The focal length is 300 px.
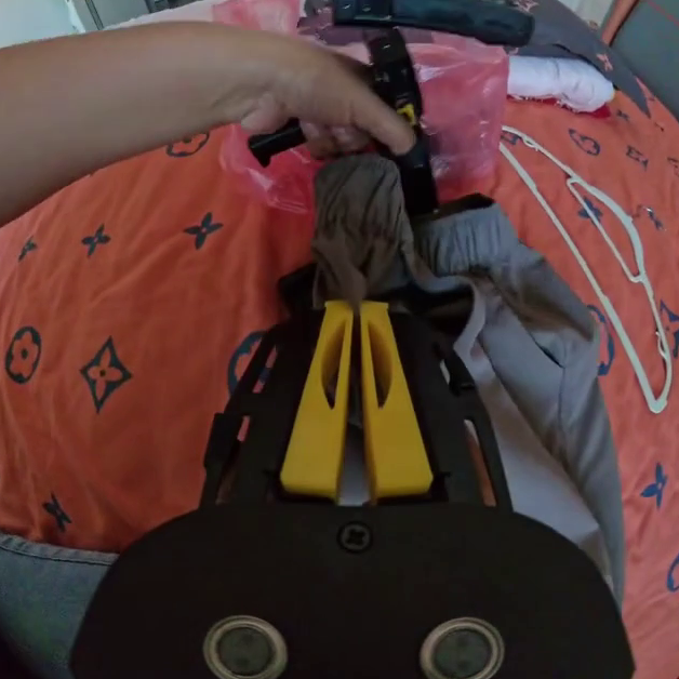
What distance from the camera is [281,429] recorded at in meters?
0.073

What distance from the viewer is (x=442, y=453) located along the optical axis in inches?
2.62

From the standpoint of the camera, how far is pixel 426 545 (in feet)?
0.153

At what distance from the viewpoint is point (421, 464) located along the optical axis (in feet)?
0.214

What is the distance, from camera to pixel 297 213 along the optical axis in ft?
1.059

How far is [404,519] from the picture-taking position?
0.051m

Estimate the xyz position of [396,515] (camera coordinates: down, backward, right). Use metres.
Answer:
(0.033, -0.052, 0.010)

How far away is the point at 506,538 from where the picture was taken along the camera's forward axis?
0.045 metres

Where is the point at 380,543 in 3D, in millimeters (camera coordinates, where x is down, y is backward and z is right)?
(37, -48, 7)

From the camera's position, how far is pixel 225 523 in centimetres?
5.0

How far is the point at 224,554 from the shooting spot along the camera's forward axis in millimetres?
46

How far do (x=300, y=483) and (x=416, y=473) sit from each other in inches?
1.01

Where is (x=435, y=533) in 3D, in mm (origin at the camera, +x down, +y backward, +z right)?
(36, -48, 17)
